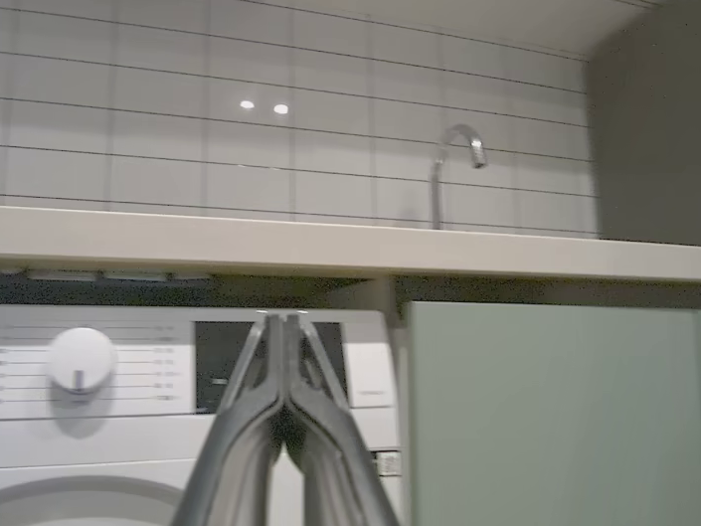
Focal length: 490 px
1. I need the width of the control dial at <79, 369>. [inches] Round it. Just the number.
2
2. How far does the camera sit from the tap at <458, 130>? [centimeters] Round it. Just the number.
101
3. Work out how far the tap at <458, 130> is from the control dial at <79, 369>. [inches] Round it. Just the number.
35
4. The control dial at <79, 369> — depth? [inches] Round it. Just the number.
16
